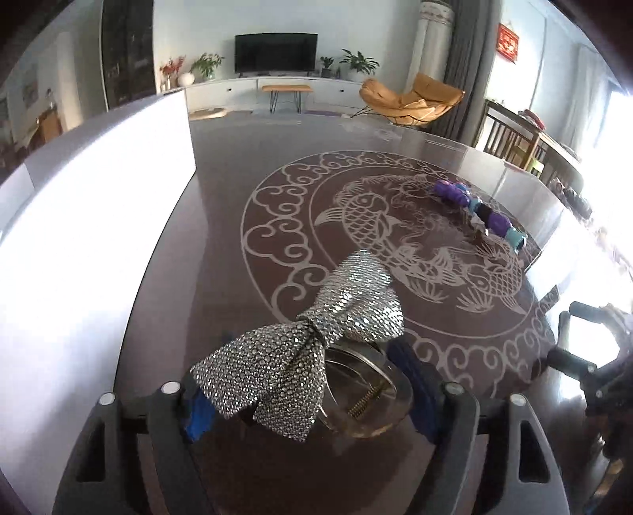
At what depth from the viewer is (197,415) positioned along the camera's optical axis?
6.5 cm

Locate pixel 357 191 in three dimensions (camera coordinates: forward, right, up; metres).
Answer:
(0.232, 0.047, 0.084)

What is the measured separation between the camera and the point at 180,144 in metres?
0.187

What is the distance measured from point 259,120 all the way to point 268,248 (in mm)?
347

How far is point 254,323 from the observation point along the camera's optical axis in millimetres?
135

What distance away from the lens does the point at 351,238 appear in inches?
7.36

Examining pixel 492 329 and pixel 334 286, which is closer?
pixel 334 286

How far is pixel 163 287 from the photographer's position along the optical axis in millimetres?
144

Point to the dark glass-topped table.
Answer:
(222, 221)

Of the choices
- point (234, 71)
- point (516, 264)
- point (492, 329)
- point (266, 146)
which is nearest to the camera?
point (492, 329)

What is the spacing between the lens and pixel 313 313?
3.56 inches

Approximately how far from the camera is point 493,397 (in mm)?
110

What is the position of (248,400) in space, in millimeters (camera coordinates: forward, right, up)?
(70, -20, -41)

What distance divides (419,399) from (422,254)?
0.137 m

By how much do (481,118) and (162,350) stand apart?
2.738 meters

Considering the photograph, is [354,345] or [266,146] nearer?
[354,345]

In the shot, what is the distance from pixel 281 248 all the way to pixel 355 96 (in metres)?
2.777

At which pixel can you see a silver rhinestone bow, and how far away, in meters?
[304,356], 0.082 meters

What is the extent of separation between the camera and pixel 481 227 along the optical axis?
223 mm
